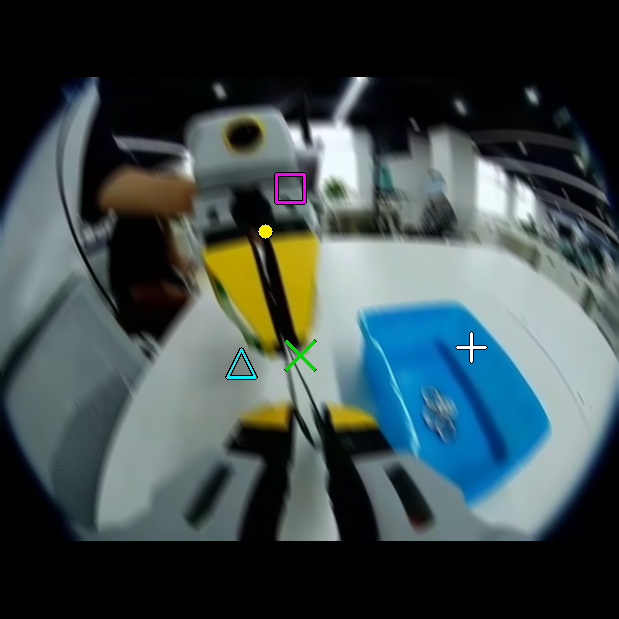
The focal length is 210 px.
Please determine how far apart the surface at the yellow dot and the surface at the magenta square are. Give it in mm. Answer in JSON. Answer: {"estimate_mm": 63}
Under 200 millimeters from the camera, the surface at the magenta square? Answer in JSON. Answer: {"estimate": true}
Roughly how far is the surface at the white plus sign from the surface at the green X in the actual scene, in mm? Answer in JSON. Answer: {"estimate_mm": 181}
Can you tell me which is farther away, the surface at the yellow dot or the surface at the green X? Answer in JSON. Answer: {"estimate": "surface at the green X"}
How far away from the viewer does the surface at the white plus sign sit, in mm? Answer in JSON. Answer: {"estimate_mm": 155}
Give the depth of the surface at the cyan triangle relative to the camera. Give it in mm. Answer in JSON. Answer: {"estimate_mm": 205}
